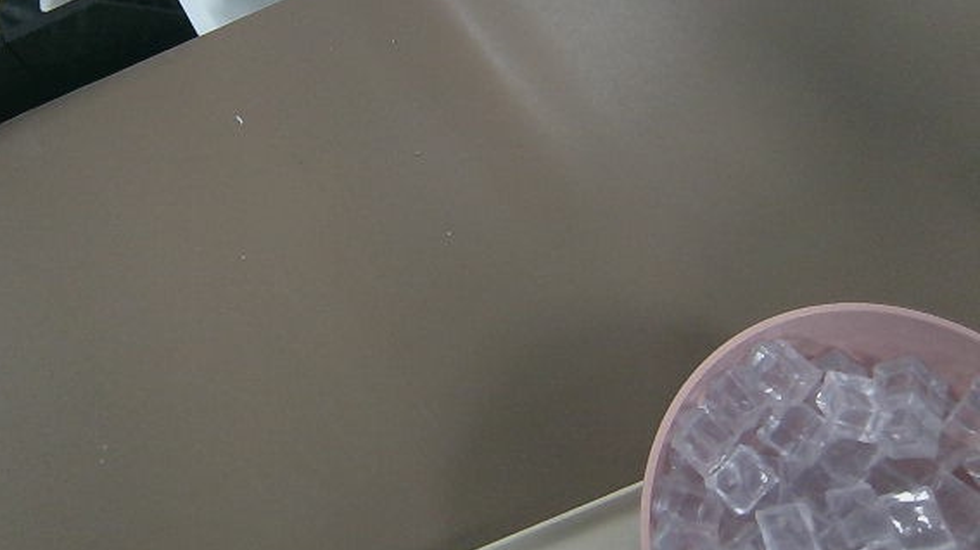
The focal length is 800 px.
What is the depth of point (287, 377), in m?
0.450
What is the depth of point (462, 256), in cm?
47.3
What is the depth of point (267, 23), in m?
0.552
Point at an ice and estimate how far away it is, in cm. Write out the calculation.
Position in the image: (744, 476)
Edge pixels: (723, 499), (763, 459)
Size in pixels = sqrt((763 - 723)^2 + (499 - 459)^2) = 57 px
True size ≈ 2.6 cm
Distance = focal length * true size / size in pixels = 800 * 2.6 / 57 = 36.5 cm
